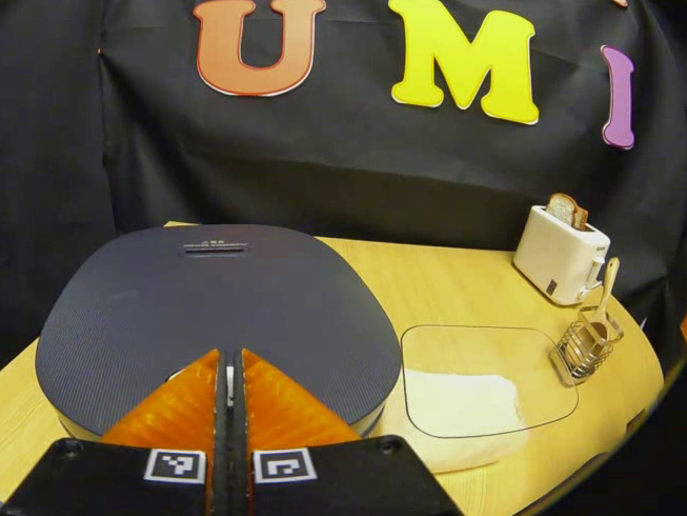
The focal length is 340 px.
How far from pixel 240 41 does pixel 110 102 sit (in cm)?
39.3

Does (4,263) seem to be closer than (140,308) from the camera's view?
No

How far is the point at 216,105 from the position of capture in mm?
650

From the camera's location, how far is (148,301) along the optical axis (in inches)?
6.51

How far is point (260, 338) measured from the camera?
16.2cm

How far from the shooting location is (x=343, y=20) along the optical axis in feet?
1.850

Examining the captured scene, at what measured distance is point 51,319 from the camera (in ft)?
0.414

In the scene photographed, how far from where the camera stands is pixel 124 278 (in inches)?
7.01

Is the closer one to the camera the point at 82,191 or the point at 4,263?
the point at 4,263

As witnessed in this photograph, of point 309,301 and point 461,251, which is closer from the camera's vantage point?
point 309,301

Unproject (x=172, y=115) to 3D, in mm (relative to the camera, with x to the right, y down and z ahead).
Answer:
(-390, -387, 648)

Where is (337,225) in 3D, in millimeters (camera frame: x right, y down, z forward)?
(-14, -86, 799)

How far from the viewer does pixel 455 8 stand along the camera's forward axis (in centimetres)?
51.0

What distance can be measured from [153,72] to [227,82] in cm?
20.5

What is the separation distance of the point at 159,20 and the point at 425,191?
81.3 centimetres

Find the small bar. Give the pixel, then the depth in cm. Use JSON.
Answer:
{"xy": [213, 247], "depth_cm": 23.3}

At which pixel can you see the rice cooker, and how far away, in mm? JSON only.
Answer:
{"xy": [217, 311], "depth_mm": 173}

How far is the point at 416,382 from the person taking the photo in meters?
0.363

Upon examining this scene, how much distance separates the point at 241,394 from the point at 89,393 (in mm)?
67

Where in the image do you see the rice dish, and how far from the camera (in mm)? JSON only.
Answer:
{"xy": [488, 378], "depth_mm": 380}
